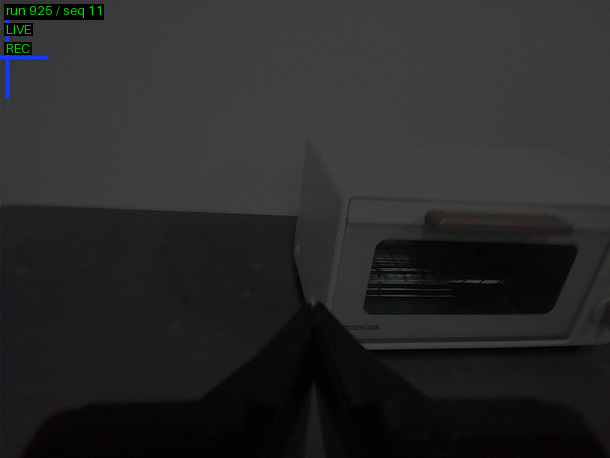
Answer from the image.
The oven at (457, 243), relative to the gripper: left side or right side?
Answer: right
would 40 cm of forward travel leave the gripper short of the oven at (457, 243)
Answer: no
